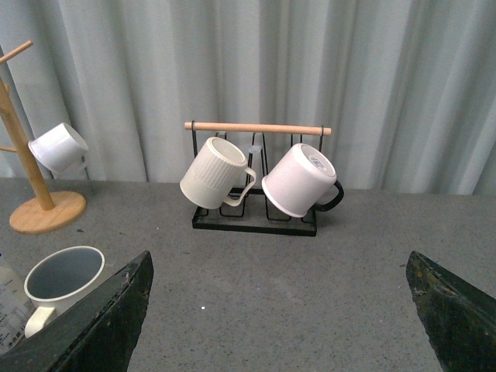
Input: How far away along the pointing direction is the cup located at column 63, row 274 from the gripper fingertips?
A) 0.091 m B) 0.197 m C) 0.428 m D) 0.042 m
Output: B
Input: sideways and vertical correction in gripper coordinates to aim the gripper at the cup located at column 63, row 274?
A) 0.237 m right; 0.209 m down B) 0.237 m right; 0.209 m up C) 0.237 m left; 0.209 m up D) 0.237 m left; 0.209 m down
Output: D
